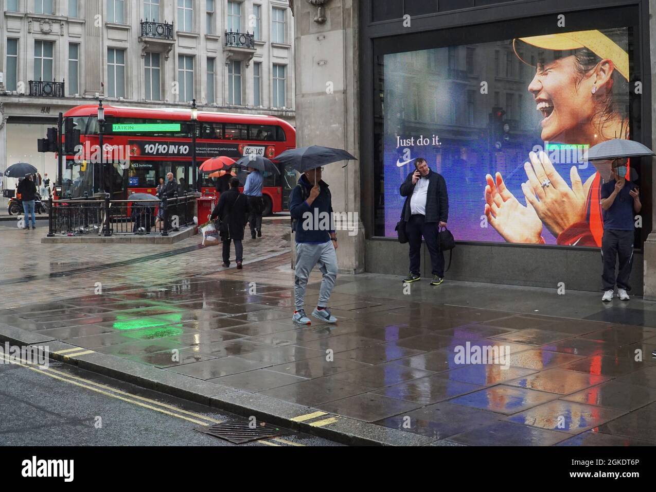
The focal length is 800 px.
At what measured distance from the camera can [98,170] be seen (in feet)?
89.9

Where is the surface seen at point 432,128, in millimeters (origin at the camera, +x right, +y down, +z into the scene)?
(1659, -1858, 12589)

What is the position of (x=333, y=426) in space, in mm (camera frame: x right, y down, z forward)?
(34, 1185, 5234)

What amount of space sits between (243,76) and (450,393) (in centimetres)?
4374

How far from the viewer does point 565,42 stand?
11154 millimetres

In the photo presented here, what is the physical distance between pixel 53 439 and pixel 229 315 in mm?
4695

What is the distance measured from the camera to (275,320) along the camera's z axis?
9.31 meters

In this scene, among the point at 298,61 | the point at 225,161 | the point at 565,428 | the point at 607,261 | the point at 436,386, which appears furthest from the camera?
the point at 225,161

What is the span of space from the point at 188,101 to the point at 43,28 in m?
8.38

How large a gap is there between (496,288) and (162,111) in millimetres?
20243

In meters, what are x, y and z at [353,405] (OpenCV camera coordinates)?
(0.18, 1.15, 5.73)

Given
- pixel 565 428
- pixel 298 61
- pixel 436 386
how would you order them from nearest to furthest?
pixel 565 428 → pixel 436 386 → pixel 298 61

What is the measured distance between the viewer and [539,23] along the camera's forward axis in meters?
11.4

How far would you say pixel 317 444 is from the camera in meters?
5.08

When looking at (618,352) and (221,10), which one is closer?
(618,352)

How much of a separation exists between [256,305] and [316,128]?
14.2 feet

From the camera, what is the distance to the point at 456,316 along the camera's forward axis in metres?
9.39

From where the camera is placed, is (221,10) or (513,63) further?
(221,10)

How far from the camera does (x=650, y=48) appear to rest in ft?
33.3

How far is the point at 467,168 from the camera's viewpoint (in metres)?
12.2

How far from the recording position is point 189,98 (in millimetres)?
45273

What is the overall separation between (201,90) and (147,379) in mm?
40552

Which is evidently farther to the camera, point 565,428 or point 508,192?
point 508,192
